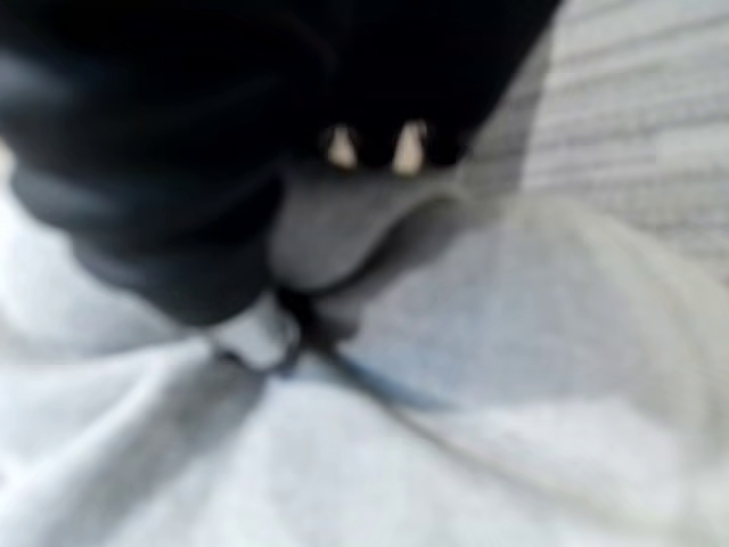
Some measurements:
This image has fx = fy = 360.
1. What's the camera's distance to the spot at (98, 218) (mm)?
59
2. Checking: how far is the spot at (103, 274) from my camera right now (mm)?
71
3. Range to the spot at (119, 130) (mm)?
49
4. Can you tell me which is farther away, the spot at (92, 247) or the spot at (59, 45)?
spot at (92, 247)
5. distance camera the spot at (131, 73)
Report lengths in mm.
46
